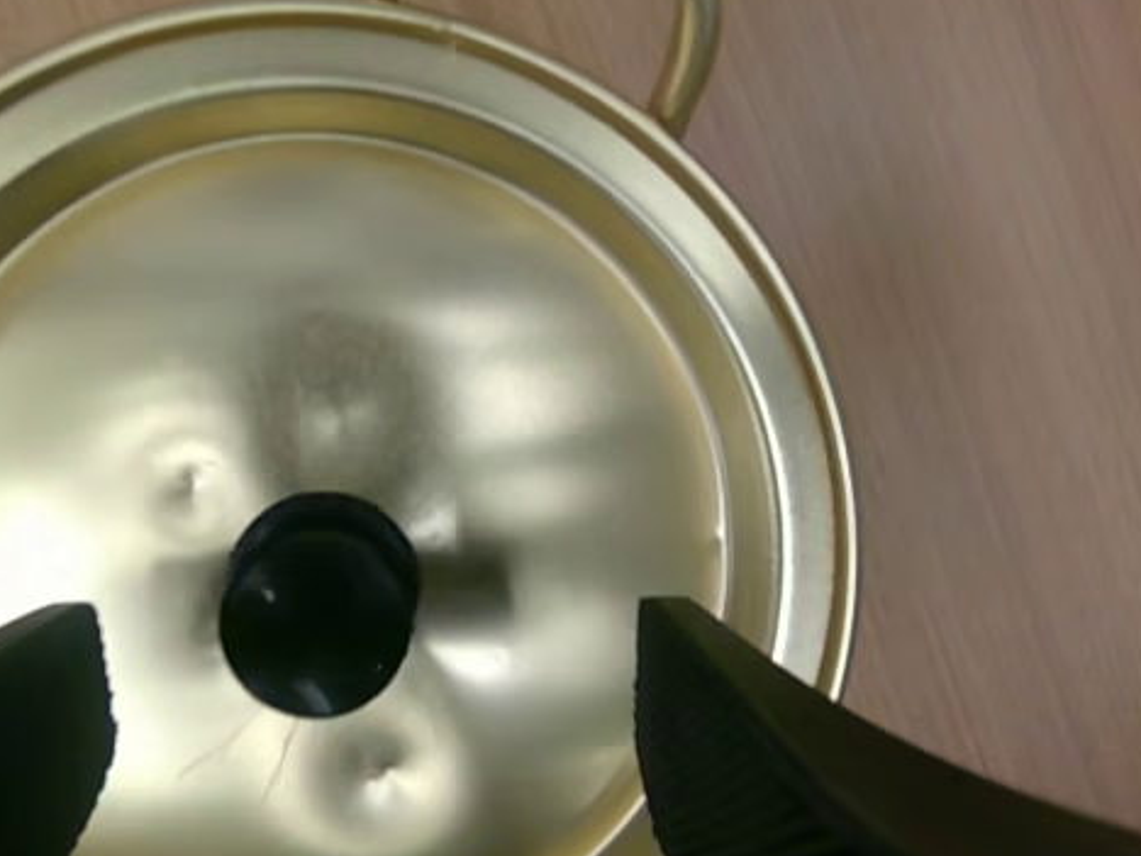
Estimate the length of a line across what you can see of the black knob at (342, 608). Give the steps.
Actual span ≈ 2.5 cm
Endpoints: (227, 587), (413, 622)
Apparent span = sqrt((413 - 227)^2 + (622 - 587)^2) = 189 px
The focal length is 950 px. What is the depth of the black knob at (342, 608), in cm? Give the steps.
Distance from the camera = focal length * actual span / apparent span = 950 * 2.5 / 189 = 12.6 cm
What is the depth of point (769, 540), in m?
0.153
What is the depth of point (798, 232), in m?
0.223
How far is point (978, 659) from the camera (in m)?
0.229
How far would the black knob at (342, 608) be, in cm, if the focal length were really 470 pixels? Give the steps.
Distance from the camera = focal length * actual span / apparent span = 470 * 2.5 / 189 = 6.2 cm
